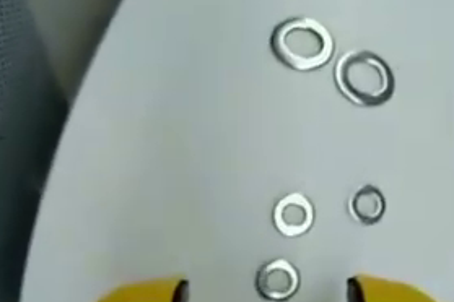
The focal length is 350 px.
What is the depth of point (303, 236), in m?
0.146
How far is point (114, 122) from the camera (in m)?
0.164
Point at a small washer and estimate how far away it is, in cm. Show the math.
Pixel: (293, 25)
Endpoints: (270, 44), (332, 44)
Apparent span = 332 - 270 = 62 px
Physical span ≈ 3.5 cm
Distance = focal length · physical span / apparent span = 350 · 3.5 / 62 = 19.8 cm
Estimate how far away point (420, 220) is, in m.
0.150
